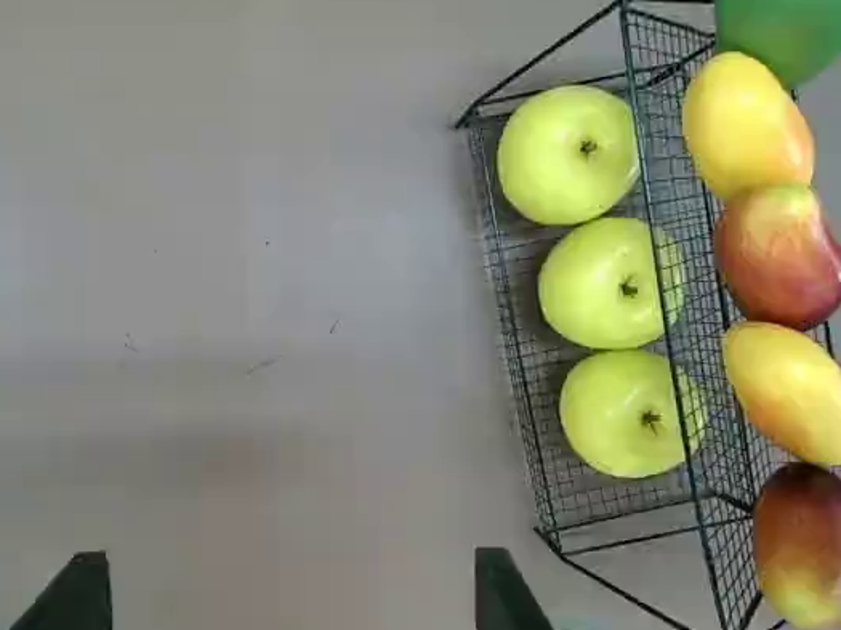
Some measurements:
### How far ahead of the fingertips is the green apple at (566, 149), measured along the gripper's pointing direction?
33.5 cm

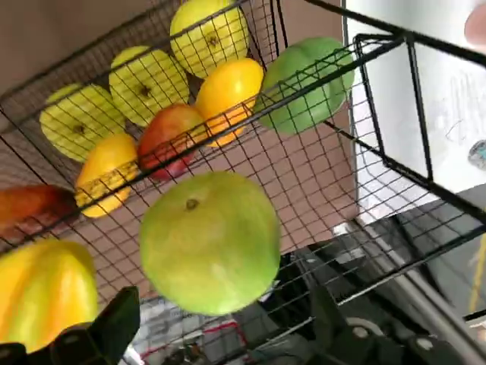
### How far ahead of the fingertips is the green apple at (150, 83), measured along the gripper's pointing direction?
25.8 cm

